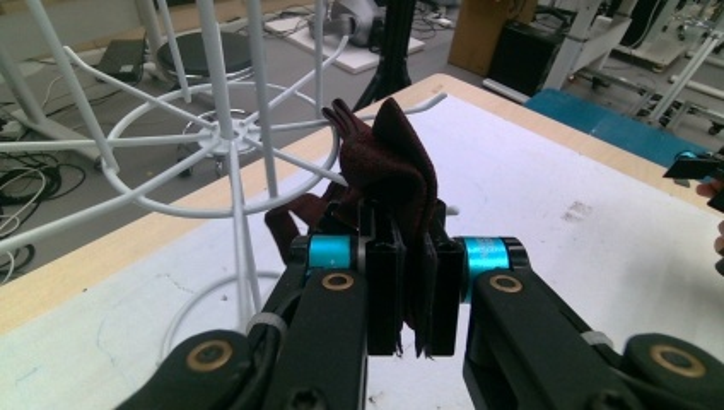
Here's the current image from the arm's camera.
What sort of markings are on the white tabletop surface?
Faint smudges and thin scribbled lines

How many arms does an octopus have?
An octopus has eight arms.

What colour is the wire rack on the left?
The wire rack is white.

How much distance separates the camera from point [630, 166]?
58.9 cm.

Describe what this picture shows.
A black robotic gripper with blue parts holds a piece of dark red fabric beside a white wire rack on a table, with a cluttered lab or workshop in the background.

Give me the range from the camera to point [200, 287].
34.1 cm.

